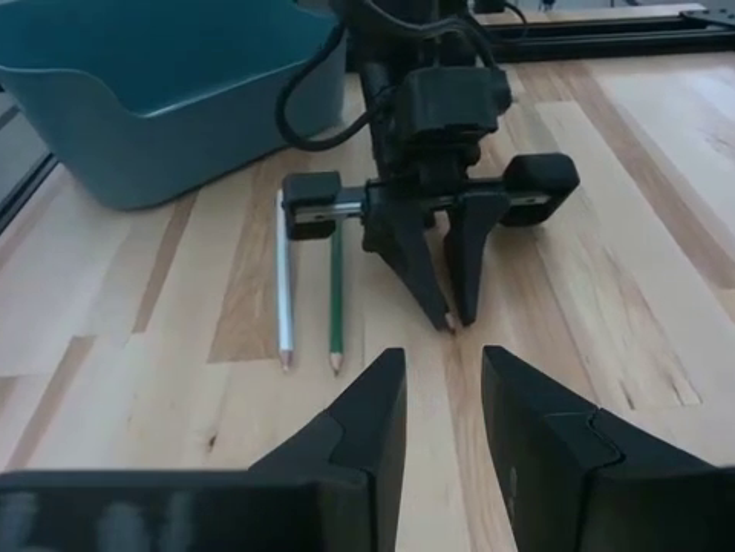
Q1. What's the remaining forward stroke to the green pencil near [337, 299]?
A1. Approx. 19 centimetres.

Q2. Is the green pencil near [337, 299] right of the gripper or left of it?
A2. Left.

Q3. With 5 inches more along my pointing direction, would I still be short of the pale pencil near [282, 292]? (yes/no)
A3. Yes.

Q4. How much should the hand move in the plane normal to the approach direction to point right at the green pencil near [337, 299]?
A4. 5 centimetres left / 7 centimetres down.

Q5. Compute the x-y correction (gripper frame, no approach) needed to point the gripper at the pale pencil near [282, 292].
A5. 8 centimetres left / 6 centimetres down.

